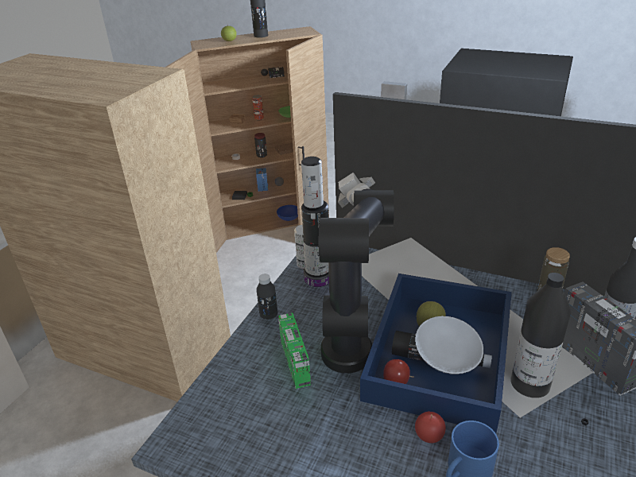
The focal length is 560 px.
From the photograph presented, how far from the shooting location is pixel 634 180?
1.58 metres

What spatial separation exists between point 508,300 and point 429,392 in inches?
15.17

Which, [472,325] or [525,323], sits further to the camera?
[472,325]

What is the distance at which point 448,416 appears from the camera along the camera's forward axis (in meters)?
1.22

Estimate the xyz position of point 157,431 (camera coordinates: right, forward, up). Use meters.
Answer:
(-0.354, 1.240, -0.426)

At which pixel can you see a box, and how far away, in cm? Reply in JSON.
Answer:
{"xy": [294, 350], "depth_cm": 130.1}

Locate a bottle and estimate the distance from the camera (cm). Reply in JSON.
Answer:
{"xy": [266, 297], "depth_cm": 149.0}

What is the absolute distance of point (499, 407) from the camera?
1162 mm

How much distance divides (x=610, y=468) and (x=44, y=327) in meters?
2.30

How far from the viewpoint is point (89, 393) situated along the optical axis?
2458 mm

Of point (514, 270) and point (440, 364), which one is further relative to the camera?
point (514, 270)

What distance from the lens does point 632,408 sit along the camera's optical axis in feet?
4.06

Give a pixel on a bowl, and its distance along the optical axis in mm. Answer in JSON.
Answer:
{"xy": [449, 345], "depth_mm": 1328}

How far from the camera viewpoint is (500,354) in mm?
1284

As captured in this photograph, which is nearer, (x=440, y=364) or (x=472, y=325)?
(x=440, y=364)

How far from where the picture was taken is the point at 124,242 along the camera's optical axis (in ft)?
6.44

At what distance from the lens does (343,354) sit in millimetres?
1356

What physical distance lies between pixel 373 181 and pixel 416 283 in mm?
343

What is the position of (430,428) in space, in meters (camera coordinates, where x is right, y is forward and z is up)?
(0.231, 1.154, -0.390)

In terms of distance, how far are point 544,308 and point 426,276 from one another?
0.53 metres
